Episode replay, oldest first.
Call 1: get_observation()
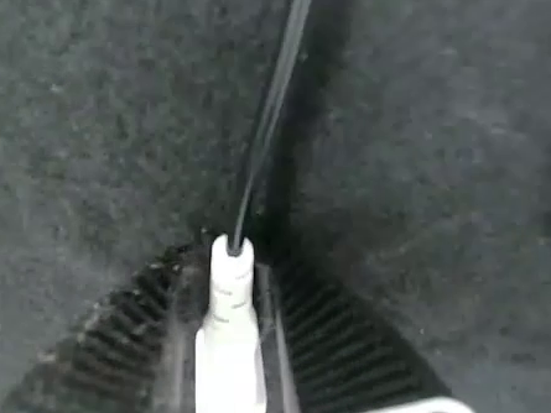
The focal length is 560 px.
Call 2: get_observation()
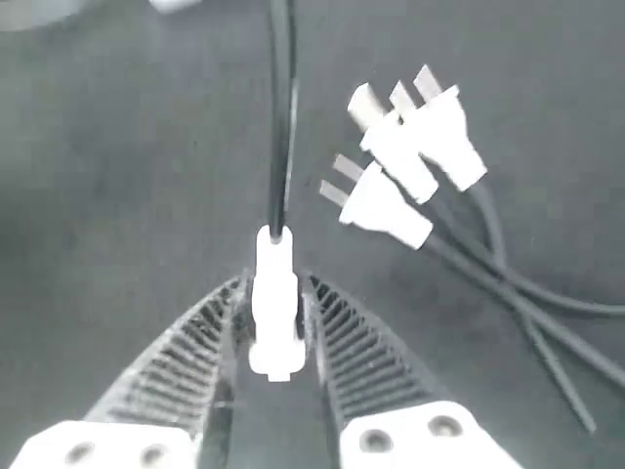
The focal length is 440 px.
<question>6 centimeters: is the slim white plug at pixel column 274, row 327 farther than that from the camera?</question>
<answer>yes</answer>
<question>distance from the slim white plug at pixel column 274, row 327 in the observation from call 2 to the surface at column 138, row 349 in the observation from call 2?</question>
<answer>approximately 10.4 centimeters</answer>
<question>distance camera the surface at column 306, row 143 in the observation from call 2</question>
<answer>approximately 18.7 centimeters</answer>
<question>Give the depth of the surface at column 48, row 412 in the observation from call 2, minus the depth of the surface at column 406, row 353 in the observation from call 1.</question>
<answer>10.1 centimeters</answer>
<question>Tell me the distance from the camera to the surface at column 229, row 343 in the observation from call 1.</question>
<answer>approximately 12.0 centimeters</answer>
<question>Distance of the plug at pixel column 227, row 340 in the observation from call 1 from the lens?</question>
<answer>approximately 12.0 centimeters</answer>
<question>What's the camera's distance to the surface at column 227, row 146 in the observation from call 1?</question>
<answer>approximately 10.1 centimeters</answer>
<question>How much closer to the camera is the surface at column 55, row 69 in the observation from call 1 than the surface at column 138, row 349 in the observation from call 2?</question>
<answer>9.9 centimeters</answer>
